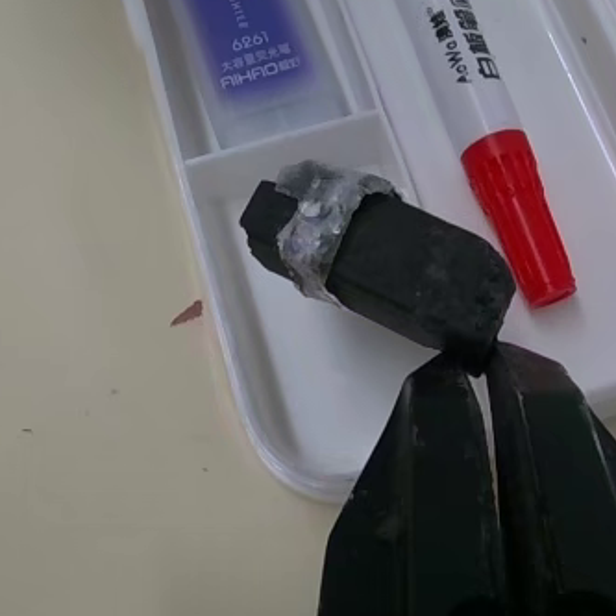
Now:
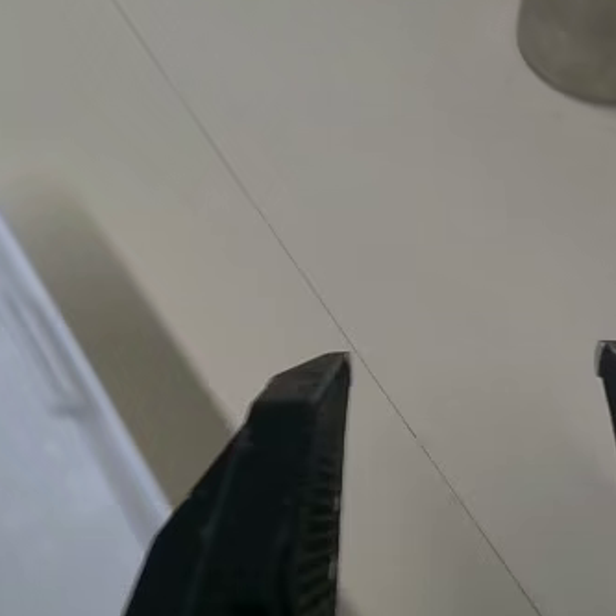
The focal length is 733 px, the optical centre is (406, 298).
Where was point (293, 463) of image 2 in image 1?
on the gripper
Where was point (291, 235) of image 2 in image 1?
out of view
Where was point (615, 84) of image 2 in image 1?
out of view
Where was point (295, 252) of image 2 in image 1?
out of view
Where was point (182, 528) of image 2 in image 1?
on the gripper
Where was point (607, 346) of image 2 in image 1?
on the gripper
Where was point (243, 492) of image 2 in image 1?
on the gripper
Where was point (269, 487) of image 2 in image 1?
on the gripper
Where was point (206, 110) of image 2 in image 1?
out of view
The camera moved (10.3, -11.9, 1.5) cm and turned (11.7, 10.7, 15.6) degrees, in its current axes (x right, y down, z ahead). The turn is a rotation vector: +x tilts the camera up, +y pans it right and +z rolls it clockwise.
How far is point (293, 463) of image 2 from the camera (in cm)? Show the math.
Same point in image 1: it moves with the camera, so can't triangulate
Estimated depth ≈ 6.9 cm
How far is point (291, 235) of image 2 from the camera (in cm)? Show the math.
Same point in image 1: out of view, so can't triangulate
Estimated depth ≈ 24.0 cm
